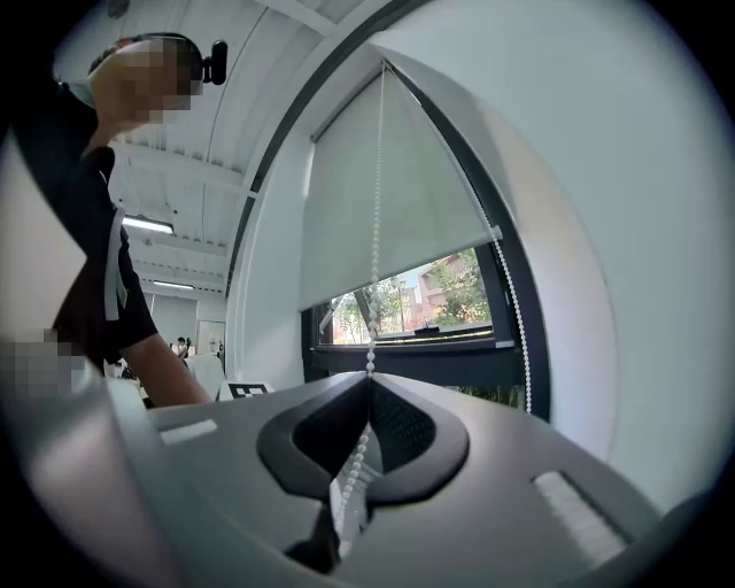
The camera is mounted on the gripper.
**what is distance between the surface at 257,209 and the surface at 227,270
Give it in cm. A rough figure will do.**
259 centimetres

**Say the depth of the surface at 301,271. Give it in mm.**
750 millimetres

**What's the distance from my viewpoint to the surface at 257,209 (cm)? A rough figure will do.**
146 centimetres

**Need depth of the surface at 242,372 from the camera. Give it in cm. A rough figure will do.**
49 centimetres

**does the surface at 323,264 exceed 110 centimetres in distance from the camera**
no

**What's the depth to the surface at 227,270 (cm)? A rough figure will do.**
310 centimetres

